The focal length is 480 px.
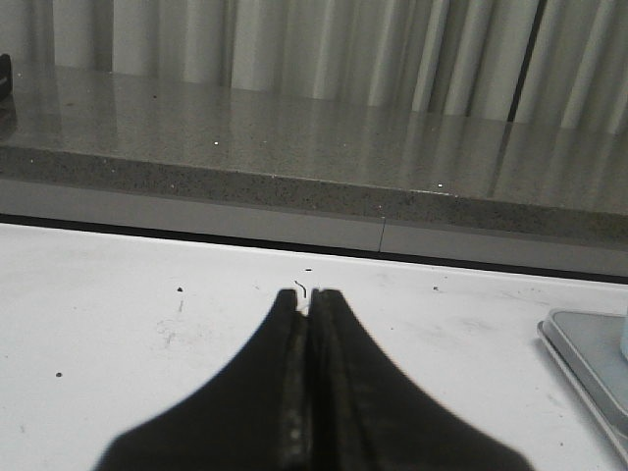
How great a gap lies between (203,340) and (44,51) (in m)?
0.985

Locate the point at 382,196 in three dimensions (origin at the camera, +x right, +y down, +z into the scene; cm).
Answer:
(7.9, -2.0, 56.5)

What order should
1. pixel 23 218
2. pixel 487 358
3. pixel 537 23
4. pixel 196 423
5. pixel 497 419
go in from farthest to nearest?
pixel 537 23 → pixel 23 218 → pixel 487 358 → pixel 497 419 → pixel 196 423

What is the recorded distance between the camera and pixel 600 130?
3.938ft

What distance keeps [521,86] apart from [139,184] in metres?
0.962

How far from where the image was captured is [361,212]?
22.60 inches

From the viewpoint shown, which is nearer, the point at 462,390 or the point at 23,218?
the point at 462,390

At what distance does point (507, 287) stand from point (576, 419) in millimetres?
207

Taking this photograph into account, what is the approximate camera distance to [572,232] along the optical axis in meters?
0.585

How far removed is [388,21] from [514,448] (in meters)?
0.952

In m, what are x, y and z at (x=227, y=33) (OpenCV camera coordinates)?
(-0.203, -0.418, 1.124)

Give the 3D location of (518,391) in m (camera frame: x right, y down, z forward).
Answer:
(0.169, 0.147, 0.403)

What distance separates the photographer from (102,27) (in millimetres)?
1095

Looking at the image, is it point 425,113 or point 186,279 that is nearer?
point 186,279

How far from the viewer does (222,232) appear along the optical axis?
0.592m

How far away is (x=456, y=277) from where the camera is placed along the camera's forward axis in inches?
22.94

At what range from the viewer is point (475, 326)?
1.595ft

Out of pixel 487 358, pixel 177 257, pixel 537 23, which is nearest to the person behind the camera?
pixel 487 358

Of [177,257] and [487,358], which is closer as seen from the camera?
[487,358]

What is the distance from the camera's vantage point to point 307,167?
599 mm

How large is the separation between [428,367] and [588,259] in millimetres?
328

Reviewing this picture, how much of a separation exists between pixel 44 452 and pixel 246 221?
1.087ft

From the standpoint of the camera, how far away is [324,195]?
1.854ft
